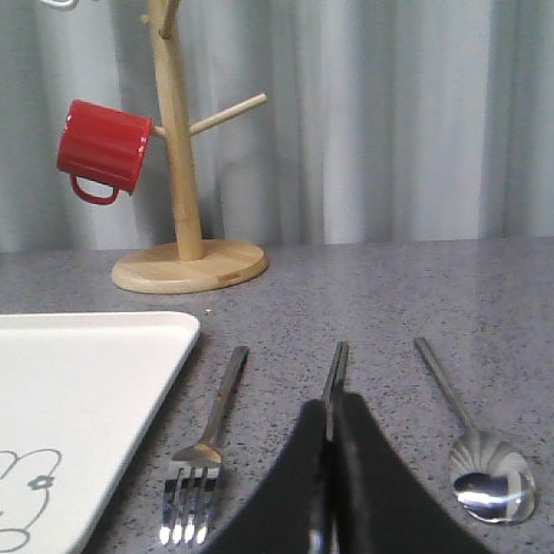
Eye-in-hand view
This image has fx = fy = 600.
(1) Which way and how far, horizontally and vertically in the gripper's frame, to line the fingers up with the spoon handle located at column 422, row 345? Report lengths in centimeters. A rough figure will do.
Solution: right: 6, then down: 12
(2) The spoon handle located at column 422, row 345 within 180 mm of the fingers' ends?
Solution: No
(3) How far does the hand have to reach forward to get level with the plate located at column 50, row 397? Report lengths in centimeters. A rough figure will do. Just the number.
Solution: 21
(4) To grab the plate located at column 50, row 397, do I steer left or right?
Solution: left
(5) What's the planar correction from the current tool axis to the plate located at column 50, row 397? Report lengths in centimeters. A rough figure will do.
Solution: left: 17, then down: 12
